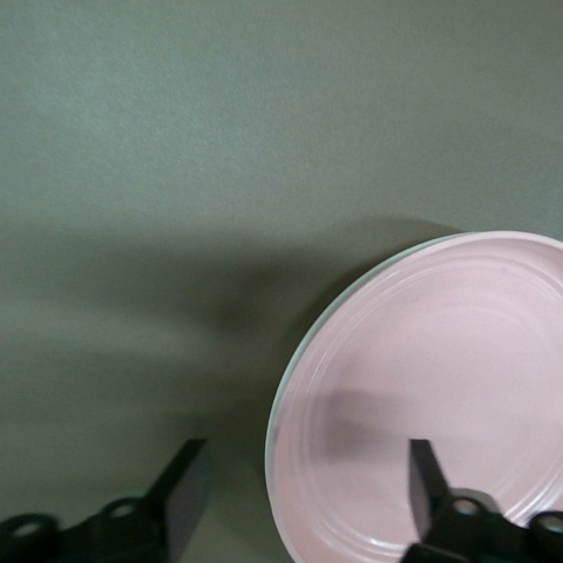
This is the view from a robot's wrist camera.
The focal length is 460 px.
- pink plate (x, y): x=486, y=377
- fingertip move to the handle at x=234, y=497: No handle in this image
